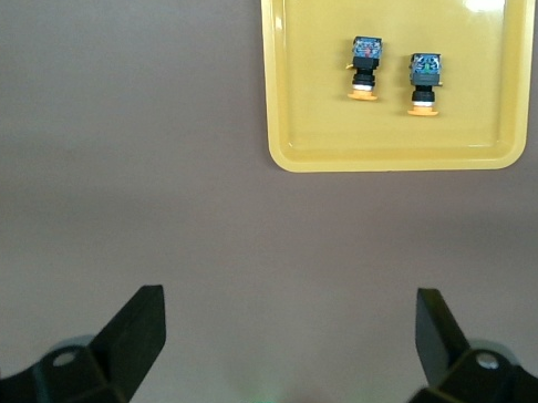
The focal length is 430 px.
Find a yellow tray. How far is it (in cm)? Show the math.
Position in the image: (464, 8)
Endpoints: (265, 66), (530, 60)
Apparent size = √((530 - 265)² + (66 - 60)²) = 265 px
True size ≈ 33.1 cm
Distance from the camera = focal length × true size / apparent size = 430 × 33.1 / 265 = 53.7 cm
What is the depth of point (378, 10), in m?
0.55
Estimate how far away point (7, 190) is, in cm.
61.9
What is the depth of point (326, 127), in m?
0.58
